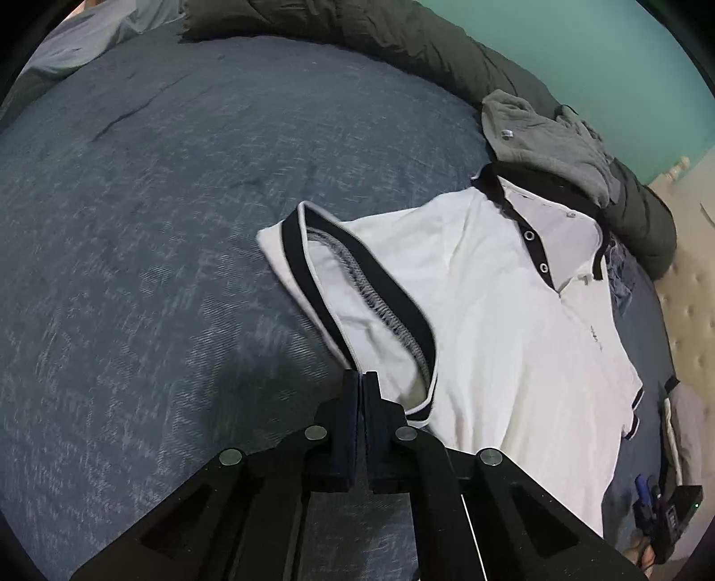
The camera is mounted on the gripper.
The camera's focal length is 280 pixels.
In this photo, of point (172, 282) and point (295, 134), the more distant one is point (295, 134).
In camera coordinates, point (215, 250) has a depth of 16.0 cm.
Point (578, 183) sits 31.3 cm from the camera.
